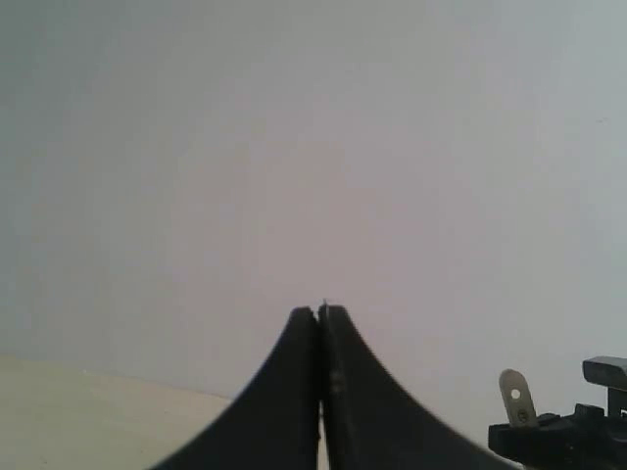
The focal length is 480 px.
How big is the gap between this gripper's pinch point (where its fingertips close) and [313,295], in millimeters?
575

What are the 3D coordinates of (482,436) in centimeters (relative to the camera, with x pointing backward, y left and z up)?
(-74.4, -26.1, -34.1)

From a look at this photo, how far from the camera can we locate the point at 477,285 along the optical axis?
0.723 meters

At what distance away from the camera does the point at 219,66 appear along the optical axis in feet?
2.007

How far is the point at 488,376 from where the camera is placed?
740 millimetres

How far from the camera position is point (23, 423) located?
51.9cm

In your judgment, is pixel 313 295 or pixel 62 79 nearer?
pixel 62 79

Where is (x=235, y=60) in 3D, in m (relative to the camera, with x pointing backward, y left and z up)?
(-0.613, 0.096, 0.194)

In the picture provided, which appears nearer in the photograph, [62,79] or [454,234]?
[62,79]

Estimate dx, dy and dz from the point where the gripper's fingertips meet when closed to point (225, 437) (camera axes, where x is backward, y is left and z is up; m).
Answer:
(0.053, 0.013, 0.001)

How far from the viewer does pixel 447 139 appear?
0.680 m

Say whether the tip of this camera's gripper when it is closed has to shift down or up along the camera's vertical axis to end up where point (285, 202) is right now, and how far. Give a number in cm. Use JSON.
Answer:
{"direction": "up", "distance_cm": 4.7}

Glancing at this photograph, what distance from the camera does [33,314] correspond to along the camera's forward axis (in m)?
0.639

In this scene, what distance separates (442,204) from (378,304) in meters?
0.173

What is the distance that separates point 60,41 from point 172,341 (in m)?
0.408

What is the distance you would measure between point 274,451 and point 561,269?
0.758 metres

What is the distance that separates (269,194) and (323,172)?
80 mm

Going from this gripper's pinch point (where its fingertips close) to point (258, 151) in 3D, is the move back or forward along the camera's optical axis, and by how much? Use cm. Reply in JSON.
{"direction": "forward", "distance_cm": 52.0}

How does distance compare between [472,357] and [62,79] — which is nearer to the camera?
[62,79]

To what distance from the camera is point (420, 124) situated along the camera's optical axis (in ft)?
2.206

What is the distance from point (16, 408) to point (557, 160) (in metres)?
0.755

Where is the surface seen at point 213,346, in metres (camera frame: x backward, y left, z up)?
(-0.684, 0.139, -0.188)

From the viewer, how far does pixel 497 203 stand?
70.1cm

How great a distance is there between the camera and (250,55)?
61.6 centimetres

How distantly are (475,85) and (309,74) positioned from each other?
0.232 metres
